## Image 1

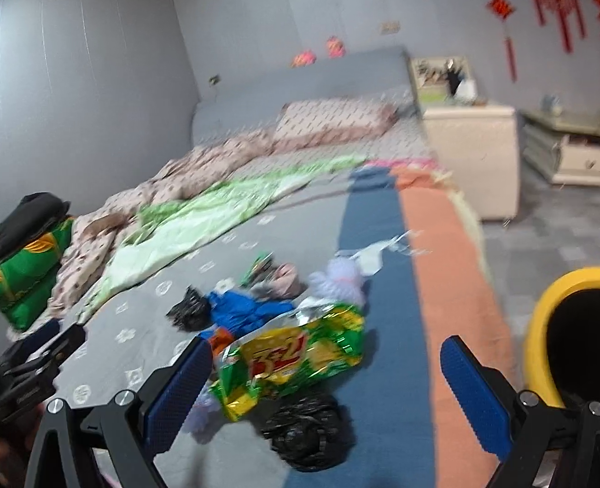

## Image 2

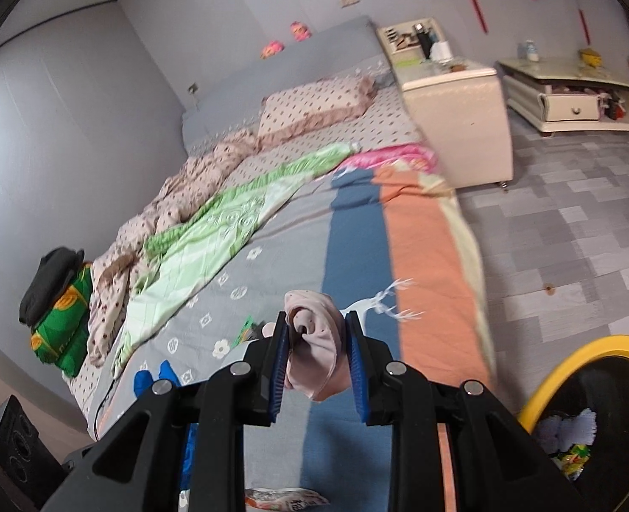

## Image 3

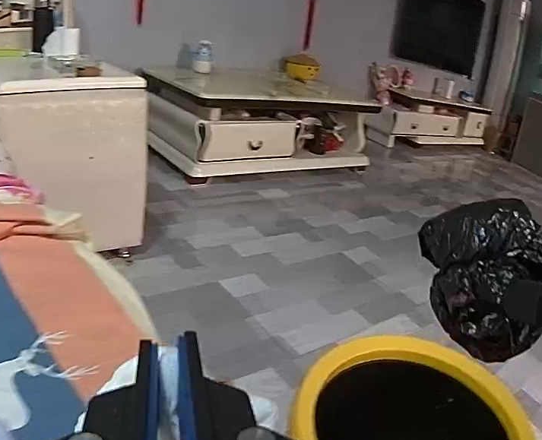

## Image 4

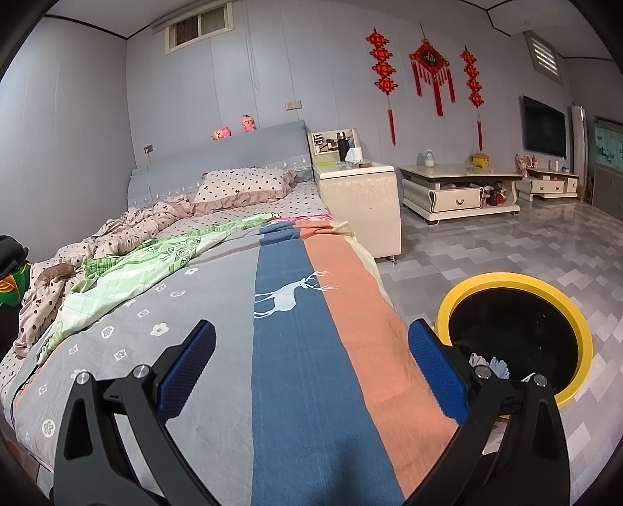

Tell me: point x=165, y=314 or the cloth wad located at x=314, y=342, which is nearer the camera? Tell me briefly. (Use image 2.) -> That would be the cloth wad located at x=314, y=342.
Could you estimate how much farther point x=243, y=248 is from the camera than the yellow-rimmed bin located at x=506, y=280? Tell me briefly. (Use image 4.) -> I'd say 16.3 inches.
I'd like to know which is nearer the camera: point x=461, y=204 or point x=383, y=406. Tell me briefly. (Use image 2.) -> point x=383, y=406
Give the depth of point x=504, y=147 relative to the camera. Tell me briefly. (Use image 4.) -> The depth is 86.7 inches.
